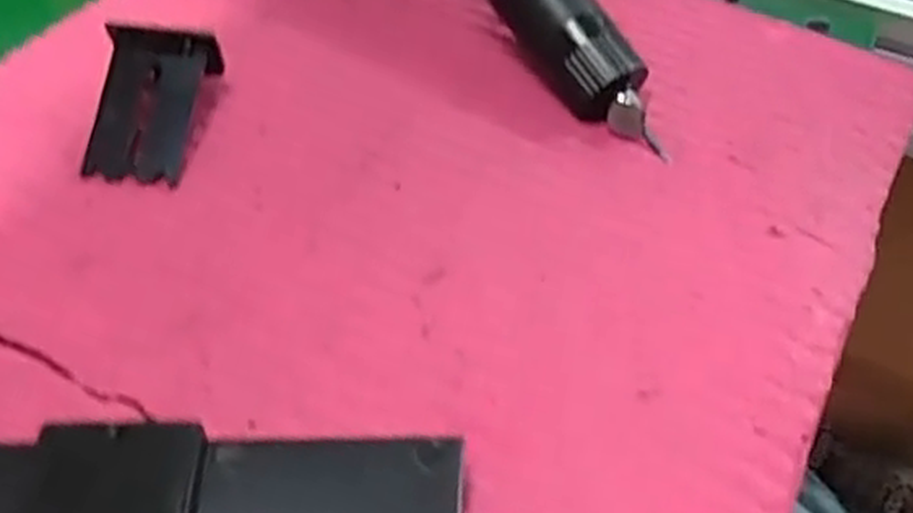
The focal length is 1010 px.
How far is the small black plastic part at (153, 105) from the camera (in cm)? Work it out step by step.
Edges: (170, 28), (143, 183)
True size ≈ 5.6 cm
Size in pixels = √((170 - 143)² + (183 - 28)²) = 157 px
Depth = focal length × true size / size in pixels = 1010 × 5.6 / 157 = 36.0 cm
